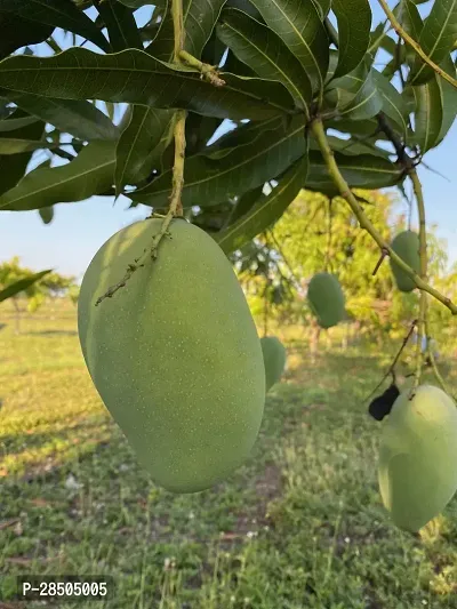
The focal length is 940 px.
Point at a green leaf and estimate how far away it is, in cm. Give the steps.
Location: (231, 169)
Opposite edges: (139, 201), (304, 139)
Span in the image = sqrt((304 - 139)**2 + (201 - 139)**2) = 176 px
Actual span ~ 12.3 cm
Distance = focal length * actual span / span in the image = 940 * 12.3 / 176 = 65.7 cm
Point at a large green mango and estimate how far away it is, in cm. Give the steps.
Location: (174, 354)
Opposite edges: (139, 222), (208, 487)
Span in the image = sqrt((208 - 139)**2 + (487 - 222)**2) = 274 px
Actual span ~ 14.6 cm
Distance = focal length * actual span / span in the image = 940 * 14.6 / 274 = 50.1 cm
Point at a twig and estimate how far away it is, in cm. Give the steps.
Location: (423, 277)
Opposite edges: (411, 398), (416, 171)
Span in the image = sqrt((416 - 411)**2 + (398 - 171)**2) = 227 px
Actual span ~ 16.2 cm
Distance = focal length * actual span / span in the image = 940 * 16.2 / 227 = 67.1 cm
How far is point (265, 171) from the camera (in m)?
0.661
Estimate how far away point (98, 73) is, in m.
0.500
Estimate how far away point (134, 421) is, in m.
0.500
